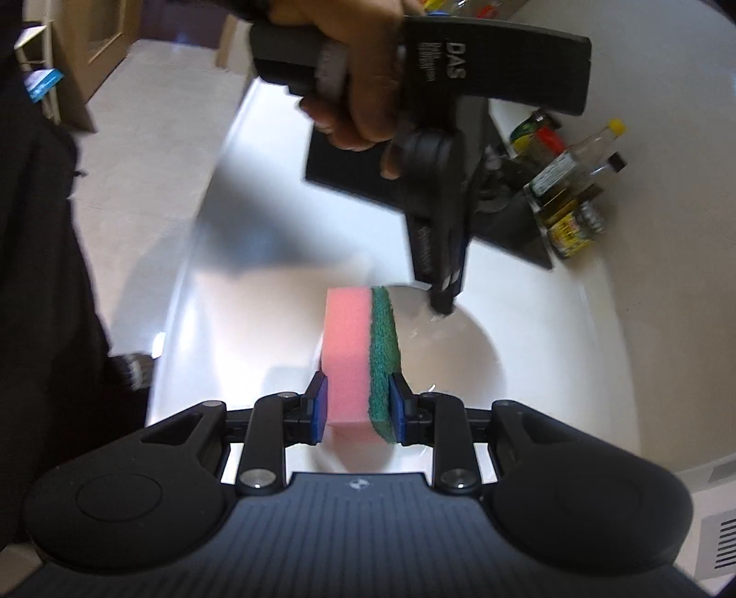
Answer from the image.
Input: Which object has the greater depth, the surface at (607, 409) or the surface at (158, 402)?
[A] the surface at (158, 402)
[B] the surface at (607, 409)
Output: B
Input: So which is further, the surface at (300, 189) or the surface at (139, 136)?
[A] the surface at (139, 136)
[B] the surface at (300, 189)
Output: A
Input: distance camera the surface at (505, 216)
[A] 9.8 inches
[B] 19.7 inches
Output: B
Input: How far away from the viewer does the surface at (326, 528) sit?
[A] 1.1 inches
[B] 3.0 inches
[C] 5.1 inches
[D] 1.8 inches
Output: D
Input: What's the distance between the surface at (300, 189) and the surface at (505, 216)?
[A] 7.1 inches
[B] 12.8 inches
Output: B
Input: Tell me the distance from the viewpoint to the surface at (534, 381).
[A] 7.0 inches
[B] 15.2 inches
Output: B
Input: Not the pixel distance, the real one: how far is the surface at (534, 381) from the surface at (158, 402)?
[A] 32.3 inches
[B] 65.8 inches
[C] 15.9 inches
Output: C
